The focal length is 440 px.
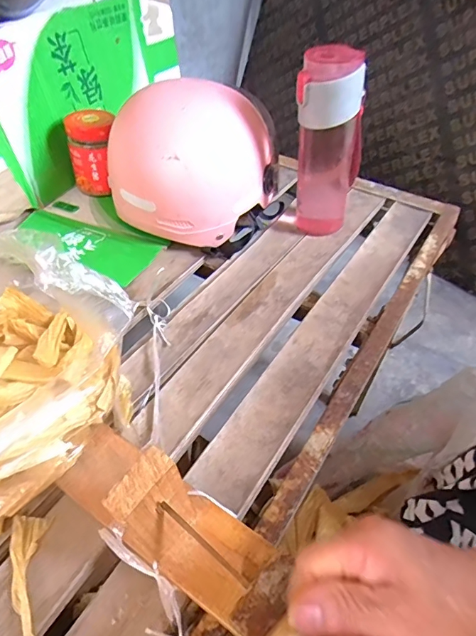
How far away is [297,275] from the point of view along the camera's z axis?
0.558 m

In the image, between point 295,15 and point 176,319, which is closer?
point 176,319

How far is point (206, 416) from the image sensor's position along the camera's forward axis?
416 millimetres

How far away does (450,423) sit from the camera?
1.982 ft

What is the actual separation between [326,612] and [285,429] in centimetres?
19.1

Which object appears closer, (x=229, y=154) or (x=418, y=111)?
(x=229, y=154)

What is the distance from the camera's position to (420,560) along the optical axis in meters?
0.236

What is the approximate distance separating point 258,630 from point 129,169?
0.484m

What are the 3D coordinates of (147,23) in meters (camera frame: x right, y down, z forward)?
(-0.161, -0.522, 0.781)

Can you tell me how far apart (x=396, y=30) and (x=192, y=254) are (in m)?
1.042

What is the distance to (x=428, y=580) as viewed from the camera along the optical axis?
22.8cm

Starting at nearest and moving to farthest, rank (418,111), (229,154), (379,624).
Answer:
(379,624) < (229,154) < (418,111)

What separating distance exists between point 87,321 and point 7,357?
69 millimetres

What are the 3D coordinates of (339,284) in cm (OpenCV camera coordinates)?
(12.8, -4.2, 55.5)

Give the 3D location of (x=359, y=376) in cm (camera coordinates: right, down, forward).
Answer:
(12.8, 6.1, 46.2)

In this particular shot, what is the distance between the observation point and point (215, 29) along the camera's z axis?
1.366 metres

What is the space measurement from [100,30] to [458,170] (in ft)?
3.101

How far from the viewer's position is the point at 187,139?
1.651 feet

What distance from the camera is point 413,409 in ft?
2.047

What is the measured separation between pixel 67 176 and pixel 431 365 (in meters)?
0.852

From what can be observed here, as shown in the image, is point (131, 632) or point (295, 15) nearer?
point (131, 632)

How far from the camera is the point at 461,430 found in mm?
480

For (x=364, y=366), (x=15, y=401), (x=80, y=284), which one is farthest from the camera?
(x=364, y=366)
